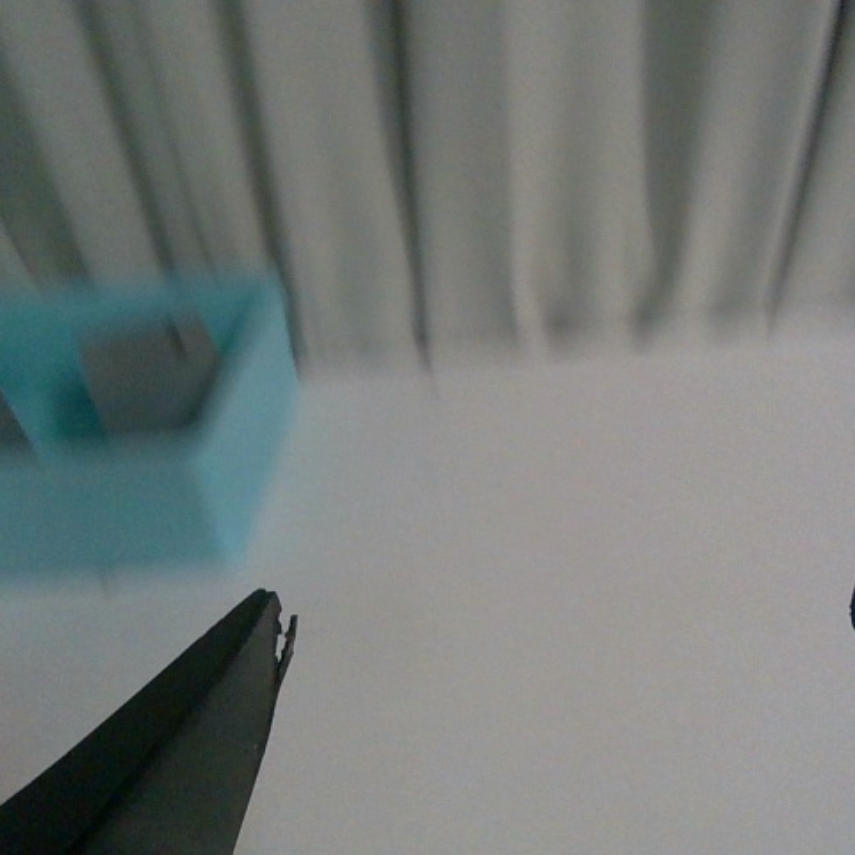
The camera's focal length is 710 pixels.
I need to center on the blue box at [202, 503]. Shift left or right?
Left.
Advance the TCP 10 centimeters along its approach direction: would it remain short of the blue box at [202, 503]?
Yes.
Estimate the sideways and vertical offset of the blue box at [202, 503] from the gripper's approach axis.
Left 17.3 centimeters, then down 17.3 centimeters.
